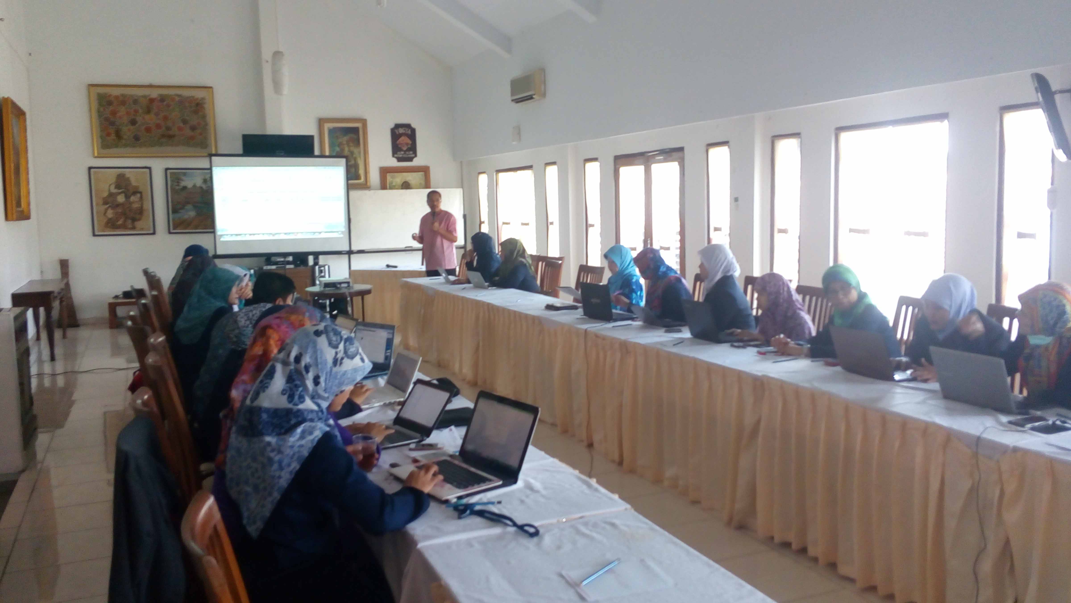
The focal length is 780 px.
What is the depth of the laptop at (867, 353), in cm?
289.5
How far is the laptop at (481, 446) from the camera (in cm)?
203.3
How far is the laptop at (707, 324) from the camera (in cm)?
372.7
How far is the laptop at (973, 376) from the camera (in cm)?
244.7
